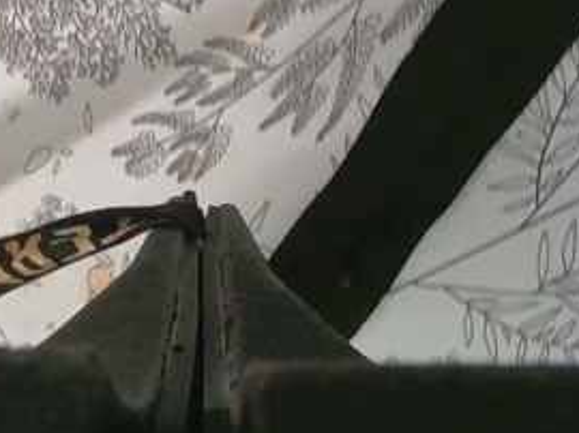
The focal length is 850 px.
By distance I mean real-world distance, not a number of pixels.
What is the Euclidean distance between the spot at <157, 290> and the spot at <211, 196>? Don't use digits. Nine centimetres.
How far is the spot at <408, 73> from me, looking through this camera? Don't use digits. Seventeen centimetres.
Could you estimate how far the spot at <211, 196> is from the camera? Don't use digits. Nineteen centimetres.
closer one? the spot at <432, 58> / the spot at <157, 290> The spot at <157, 290>.
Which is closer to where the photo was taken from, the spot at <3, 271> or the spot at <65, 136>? The spot at <3, 271>.
